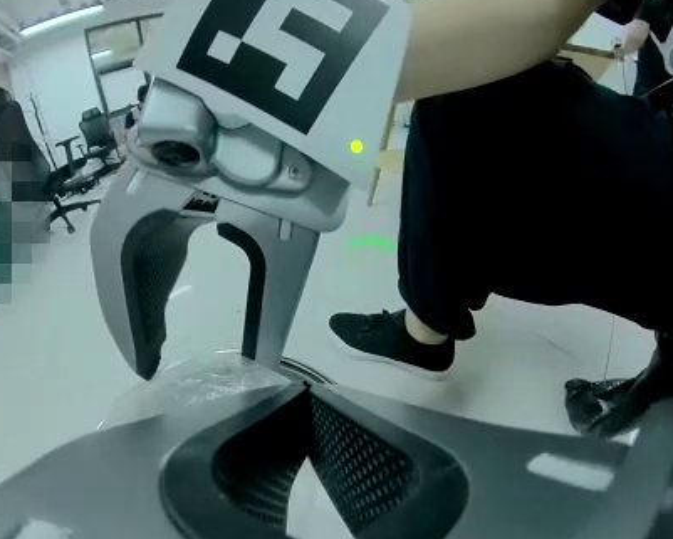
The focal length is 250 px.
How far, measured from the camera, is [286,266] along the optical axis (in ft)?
0.40

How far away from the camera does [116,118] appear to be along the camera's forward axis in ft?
9.07

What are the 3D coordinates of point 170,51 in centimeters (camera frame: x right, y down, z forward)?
(-6.0, -8.4, 6.5)

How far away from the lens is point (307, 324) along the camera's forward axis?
627mm

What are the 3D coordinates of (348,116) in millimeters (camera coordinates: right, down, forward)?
(6, -57, 87)

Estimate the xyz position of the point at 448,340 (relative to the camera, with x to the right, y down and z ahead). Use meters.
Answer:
(0.217, 0.135, 0.468)

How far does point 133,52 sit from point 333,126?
512.6cm

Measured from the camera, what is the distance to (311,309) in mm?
671

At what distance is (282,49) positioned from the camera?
73 millimetres

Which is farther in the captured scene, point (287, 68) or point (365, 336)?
point (365, 336)

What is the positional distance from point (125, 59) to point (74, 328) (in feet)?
15.06

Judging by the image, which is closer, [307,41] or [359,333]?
[307,41]

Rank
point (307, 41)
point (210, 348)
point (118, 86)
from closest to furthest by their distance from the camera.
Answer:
point (307, 41) → point (210, 348) → point (118, 86)

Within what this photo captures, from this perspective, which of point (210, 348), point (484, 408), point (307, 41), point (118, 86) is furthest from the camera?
point (118, 86)

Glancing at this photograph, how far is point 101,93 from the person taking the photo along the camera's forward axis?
2411 mm

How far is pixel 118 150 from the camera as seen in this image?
2.95 m

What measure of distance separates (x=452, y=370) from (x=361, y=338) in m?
0.21

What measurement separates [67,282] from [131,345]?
1.25 metres

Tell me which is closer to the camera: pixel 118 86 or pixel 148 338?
pixel 148 338

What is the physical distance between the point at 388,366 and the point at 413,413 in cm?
49.9

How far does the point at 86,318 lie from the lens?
2.009 ft

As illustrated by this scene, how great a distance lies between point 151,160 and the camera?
96 millimetres

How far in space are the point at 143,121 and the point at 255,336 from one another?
117mm
